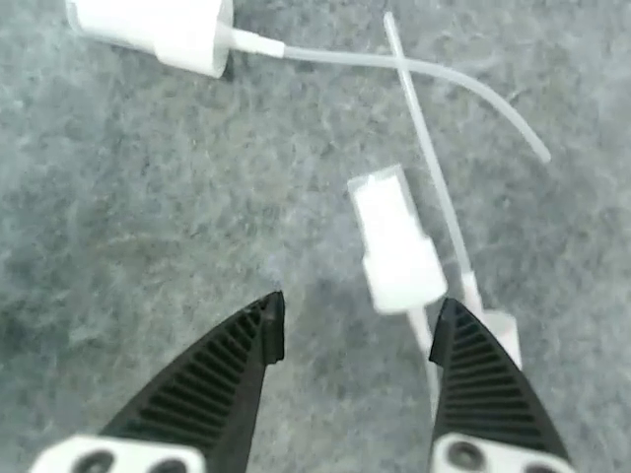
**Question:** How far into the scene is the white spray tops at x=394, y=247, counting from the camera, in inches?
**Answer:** I'd estimate 5.7 inches.

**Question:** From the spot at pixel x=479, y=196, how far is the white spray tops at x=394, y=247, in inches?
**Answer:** Somewhere around 1.6 inches.

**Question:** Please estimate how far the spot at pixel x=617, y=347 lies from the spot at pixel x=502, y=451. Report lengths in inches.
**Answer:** Estimated: 5.0 inches.

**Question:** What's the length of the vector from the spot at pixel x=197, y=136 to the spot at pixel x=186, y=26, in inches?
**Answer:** About 1.3 inches apart.

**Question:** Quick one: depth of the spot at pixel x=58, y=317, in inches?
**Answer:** I'd say 5.5 inches.

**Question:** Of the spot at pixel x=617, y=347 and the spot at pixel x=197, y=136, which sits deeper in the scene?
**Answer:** The spot at pixel x=617, y=347 sits farther back.

